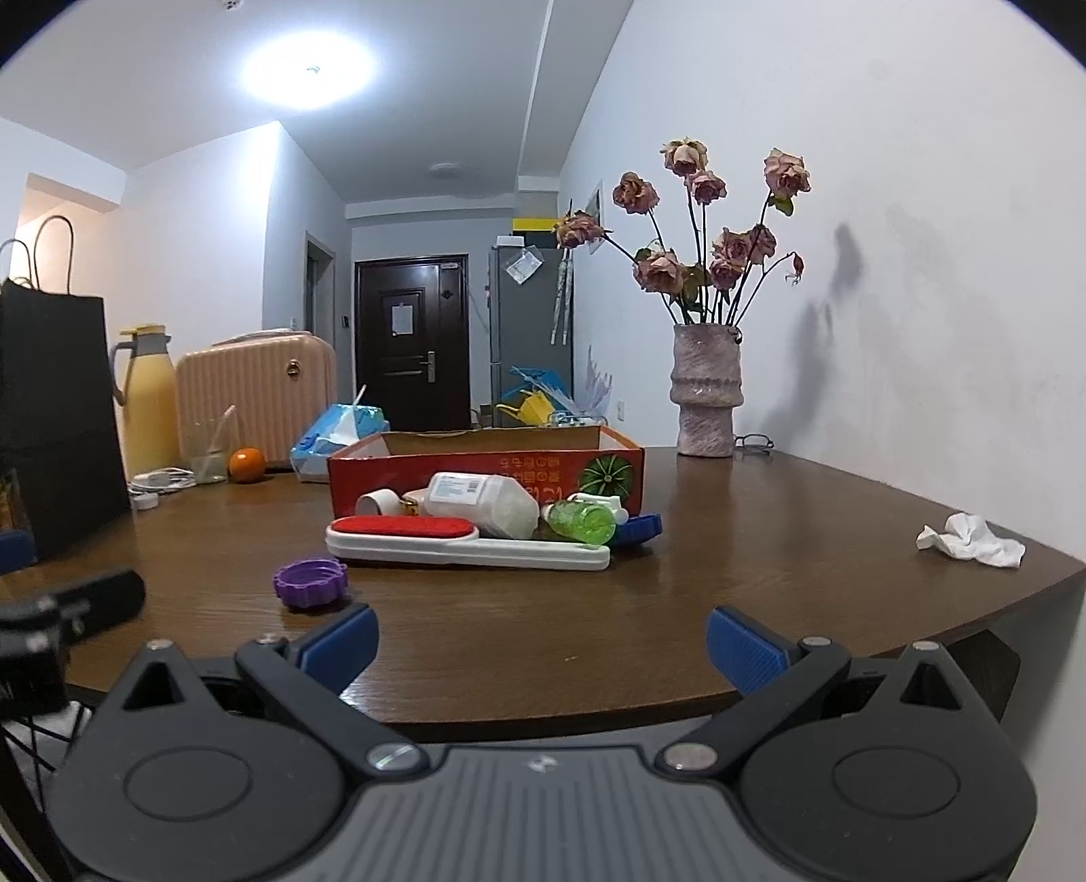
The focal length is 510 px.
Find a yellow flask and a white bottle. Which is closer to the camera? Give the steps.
Yellow flask: at (146, 401), depth ≈ 73.0 cm
White bottle: at (489, 503), depth ≈ 40.5 cm
Depths: 40.5 < 73.0
Closer to the camera: white bottle
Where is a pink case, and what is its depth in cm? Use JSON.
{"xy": [258, 401], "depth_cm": 76.4}
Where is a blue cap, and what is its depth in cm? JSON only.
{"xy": [639, 528], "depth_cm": 40.8}
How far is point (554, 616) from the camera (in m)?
0.312
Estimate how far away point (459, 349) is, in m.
4.908
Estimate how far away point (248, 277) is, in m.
2.514
